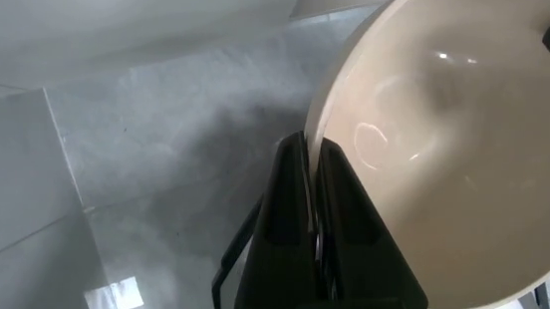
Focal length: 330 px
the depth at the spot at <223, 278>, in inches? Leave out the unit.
17.5
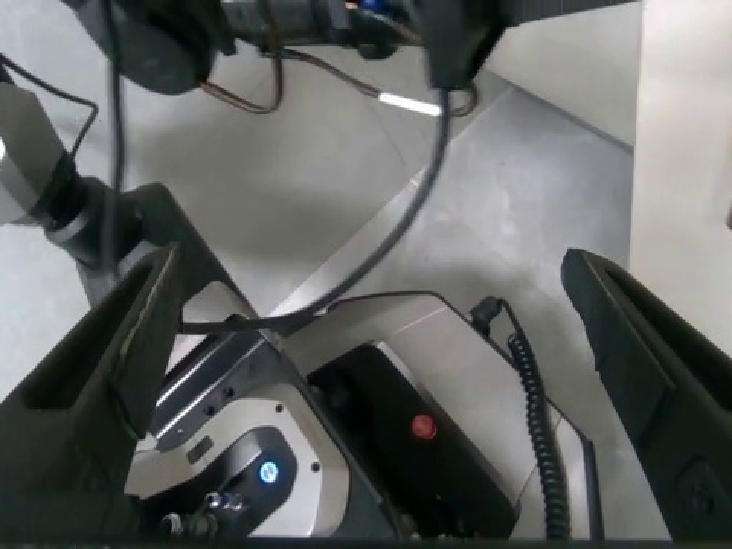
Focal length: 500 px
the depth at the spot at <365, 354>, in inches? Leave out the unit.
30.5
